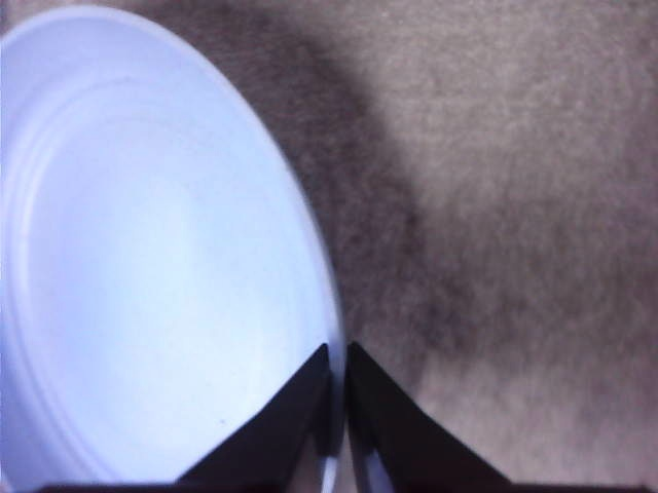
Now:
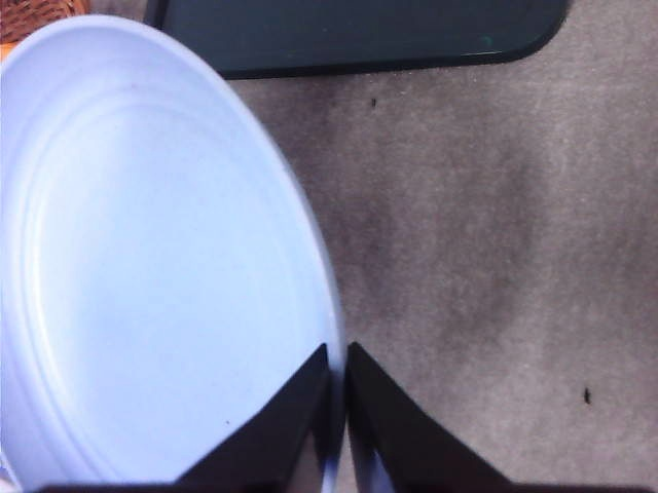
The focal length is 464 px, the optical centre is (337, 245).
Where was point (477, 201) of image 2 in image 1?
[477, 161]
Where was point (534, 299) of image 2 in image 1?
[567, 339]
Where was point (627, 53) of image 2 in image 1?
out of view
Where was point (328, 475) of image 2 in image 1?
moved
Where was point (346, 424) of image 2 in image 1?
on the gripper
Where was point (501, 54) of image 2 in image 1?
out of view
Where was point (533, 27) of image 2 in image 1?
out of view
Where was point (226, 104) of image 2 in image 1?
moved
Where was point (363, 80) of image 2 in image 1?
out of view
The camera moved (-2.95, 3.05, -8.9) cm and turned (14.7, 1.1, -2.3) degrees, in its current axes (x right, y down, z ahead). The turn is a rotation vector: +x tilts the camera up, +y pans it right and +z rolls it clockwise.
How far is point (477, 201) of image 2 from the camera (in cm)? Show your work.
In image 1: (477, 161)
Lens distortion: small
Without the rotation = (477, 161) rotated by (-14.7, -1.1, 2.3) degrees = (467, 287)
Parallax in y = 287 − 201 = 86 px
Pixels from centre = 287 − 245 = 42 px
Depth = (focal length × move down − pixels from centre × move ahead) / parallax = (464 × 3.05 − 42 × (-8.9)) / 86 = (1415.2 − (-373.8)) / 86 = 1789 / 86 = 20.8 cm
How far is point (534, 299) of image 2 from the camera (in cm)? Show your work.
In image 1: (567, 339)
Lens distortion: small
Without the rotation = (567, 339) rotated by (-14.7, -1.1, 2.3) degrees = (570, 481)
Parallax in y = 481 − 299 = 182 px
Pixels from centre = 481 − 245 = 236 px
Depth = (focal length × move down − pixels from centre × move ahead) / parallax = (464 × 3.05 − 236 × (-8.9)) / 182 = (1415.2 − (-2100.4)) / 182 = 3515.6 / 182 = 19.3 cm
